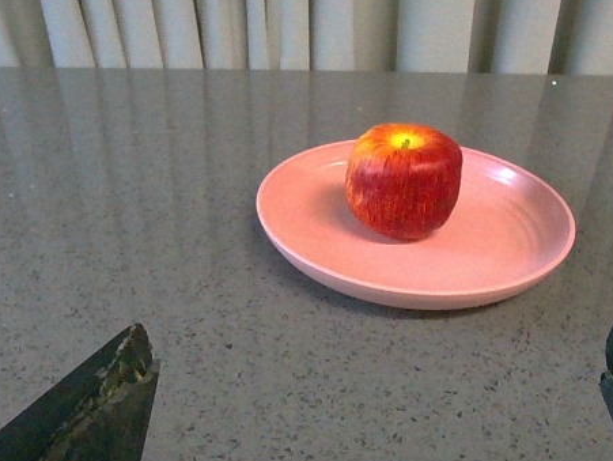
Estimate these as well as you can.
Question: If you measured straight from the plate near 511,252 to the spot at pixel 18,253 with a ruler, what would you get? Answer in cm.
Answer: 30.6

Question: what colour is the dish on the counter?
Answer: the dish is a pale pink.

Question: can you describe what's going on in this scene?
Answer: a single piece of fruit is sitting on a shallow dish on a speckled surface. there are white vertical panels or folds along the back, and dark gripper fingers poke in at the lower left and right edges.

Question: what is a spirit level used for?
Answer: it's used to check whether a surface is perfectly horizontal or vertical.

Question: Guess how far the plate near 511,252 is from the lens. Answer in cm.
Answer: 33.0

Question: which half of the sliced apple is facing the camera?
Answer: the apple isn't sliced, it looks whole.

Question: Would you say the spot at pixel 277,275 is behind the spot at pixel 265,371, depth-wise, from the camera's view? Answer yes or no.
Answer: yes

